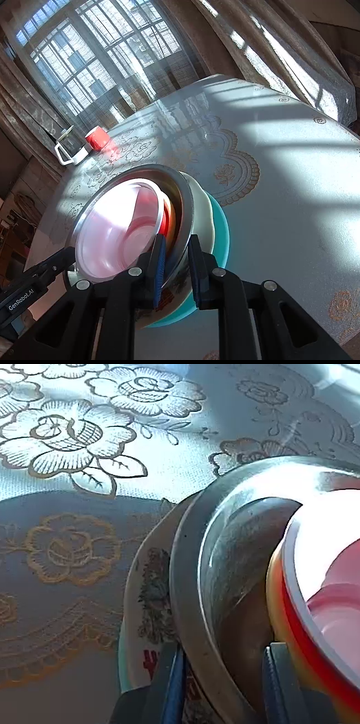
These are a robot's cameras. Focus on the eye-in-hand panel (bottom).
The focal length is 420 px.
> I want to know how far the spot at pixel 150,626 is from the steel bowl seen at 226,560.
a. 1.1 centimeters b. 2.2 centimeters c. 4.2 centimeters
c
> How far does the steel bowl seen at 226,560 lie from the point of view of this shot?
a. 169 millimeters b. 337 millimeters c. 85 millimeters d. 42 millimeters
a
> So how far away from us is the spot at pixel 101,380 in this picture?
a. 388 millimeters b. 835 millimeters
a
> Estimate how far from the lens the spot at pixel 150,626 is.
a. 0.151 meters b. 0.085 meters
a
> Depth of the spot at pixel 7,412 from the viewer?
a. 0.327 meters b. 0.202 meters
a
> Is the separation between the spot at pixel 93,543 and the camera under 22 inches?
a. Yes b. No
a
